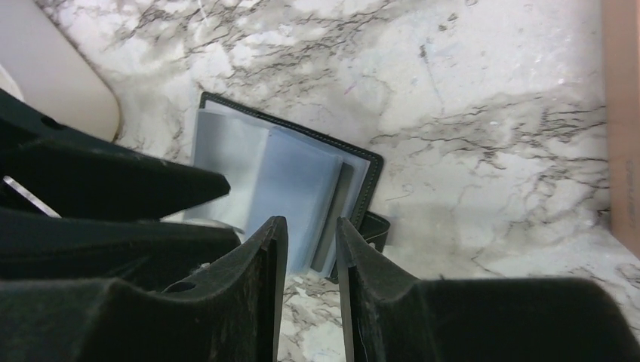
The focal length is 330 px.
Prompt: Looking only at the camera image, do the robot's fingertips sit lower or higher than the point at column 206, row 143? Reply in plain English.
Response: In the camera image, the robot's fingertips appear lower than the point at column 206, row 143.

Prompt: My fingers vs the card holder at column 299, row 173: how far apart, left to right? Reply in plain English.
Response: Looks like 1.0 centimeters to the left.

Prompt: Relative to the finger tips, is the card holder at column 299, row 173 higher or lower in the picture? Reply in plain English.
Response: In the picture, the card holder at column 299, row 173 appears higher than the finger tips.

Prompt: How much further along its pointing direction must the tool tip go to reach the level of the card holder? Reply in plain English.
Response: Something like 7.1 centimeters.

